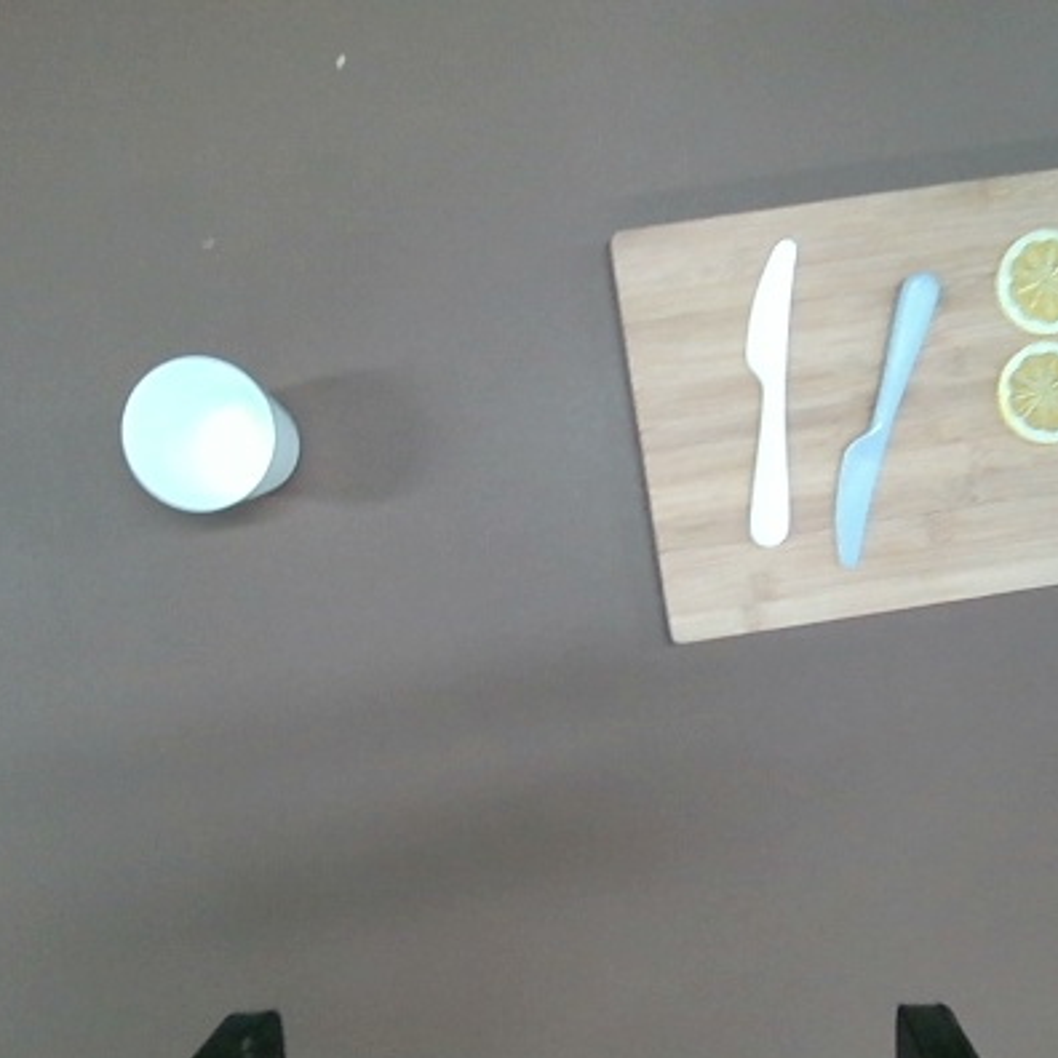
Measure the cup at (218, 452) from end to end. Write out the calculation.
True span ≈ 8.1 cm
Endpoints: (143, 377), (260, 494)
Apparent span = sqrt((260 - 143)^2 + (494 - 377)^2) = 165 px
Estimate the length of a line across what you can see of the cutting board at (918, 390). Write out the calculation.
True span ≈ 23.6 cm
Endpoints: (889, 193), (950, 599)
Apparent span = sqrt((950 - 889)^2 + (599 - 193)^2) = 411 px
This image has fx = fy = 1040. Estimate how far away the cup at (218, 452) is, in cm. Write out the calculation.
Depth = focal length * true span / apparent span = 1040 * 8.1 / 165 = 51.1 cm
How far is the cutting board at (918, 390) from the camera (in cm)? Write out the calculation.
Depth = focal length * true span / apparent span = 1040 * 23.6 / 411 = 59.7 cm
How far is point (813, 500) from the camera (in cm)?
60.4
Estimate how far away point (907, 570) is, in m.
0.613
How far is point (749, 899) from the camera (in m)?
0.644
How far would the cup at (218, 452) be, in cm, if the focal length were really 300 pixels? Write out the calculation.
Depth = focal length * true span / apparent span = 300 * 8.1 / 165 = 14.7 cm
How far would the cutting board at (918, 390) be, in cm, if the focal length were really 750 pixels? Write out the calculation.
Depth = focal length * true span / apparent span = 750 * 23.6 / 411 = 43.1 cm
